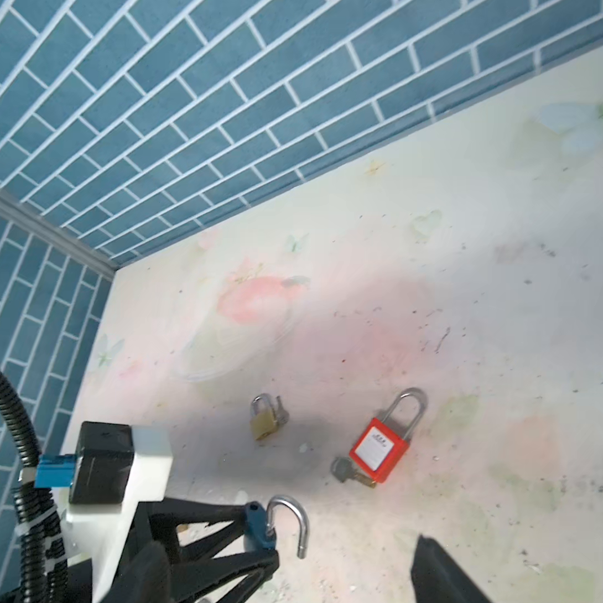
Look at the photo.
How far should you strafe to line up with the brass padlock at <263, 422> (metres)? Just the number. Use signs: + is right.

-0.022

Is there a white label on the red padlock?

Yes, the red padlock has a white label on its front.

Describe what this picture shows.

Padlocks lie on a pale, stained surface with faded floral patterns, next to blue tiled walls, with a black and white robot gripper in the lower left.

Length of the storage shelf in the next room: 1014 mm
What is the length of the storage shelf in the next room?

The storage shelf in the next room is 1014 mm long.

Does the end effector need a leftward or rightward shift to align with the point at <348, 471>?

right

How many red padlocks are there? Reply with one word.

One

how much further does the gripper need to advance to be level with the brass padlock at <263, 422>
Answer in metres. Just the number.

0.316

